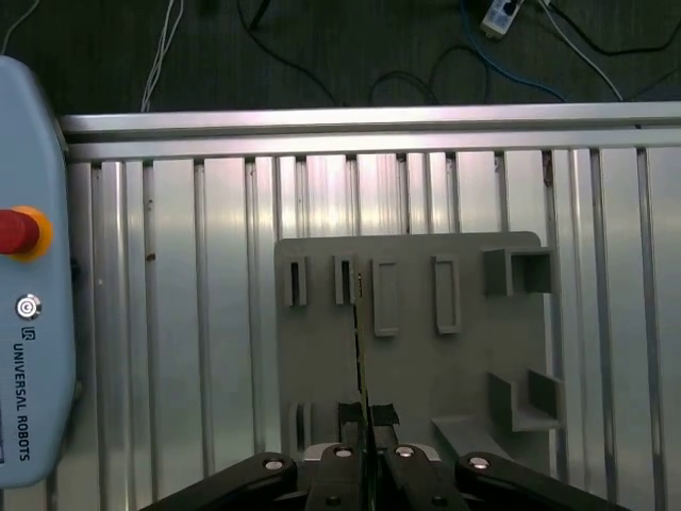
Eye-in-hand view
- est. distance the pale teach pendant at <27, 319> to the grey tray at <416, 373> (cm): 27.7
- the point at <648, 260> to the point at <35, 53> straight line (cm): 150.1
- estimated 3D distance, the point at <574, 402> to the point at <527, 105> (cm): 24.2
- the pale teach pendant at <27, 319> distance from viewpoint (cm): 28.2
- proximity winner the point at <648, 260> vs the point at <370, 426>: point at <370, 426>
